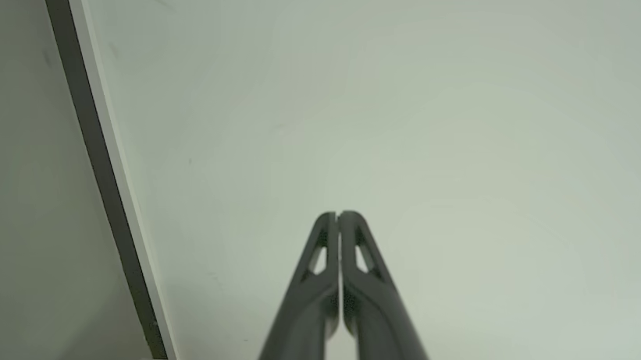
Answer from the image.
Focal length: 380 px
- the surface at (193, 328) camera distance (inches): 36.0
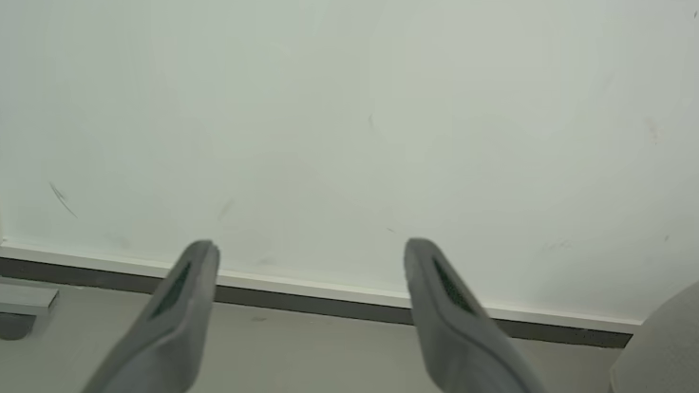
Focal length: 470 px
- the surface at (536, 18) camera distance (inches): 25.5
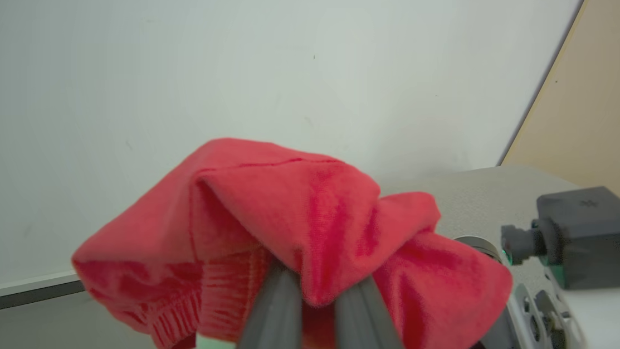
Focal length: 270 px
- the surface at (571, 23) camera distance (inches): 49.7
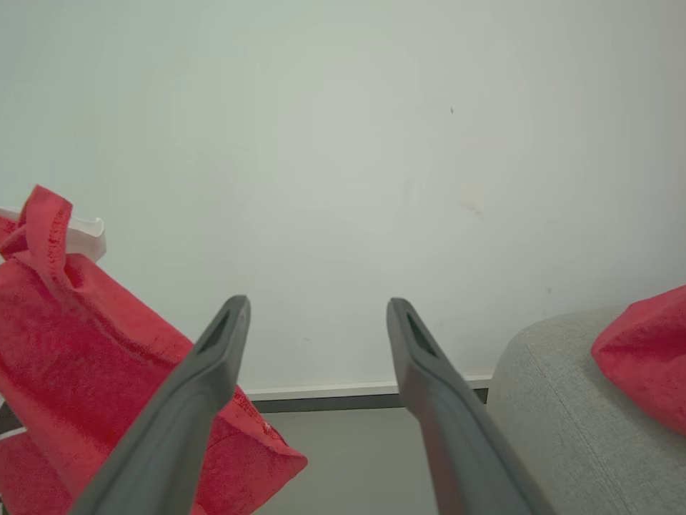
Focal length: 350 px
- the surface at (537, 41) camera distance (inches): 20.8
